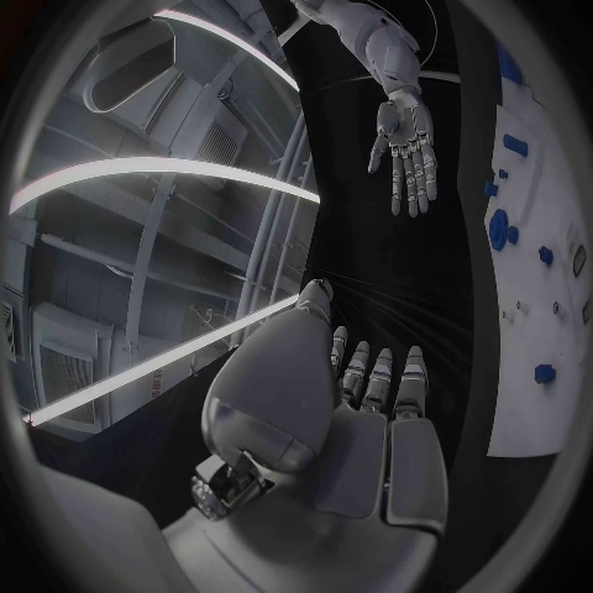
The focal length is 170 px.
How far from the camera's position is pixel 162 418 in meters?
0.536

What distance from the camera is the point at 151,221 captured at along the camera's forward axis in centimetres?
136.4

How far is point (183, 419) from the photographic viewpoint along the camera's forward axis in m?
0.559
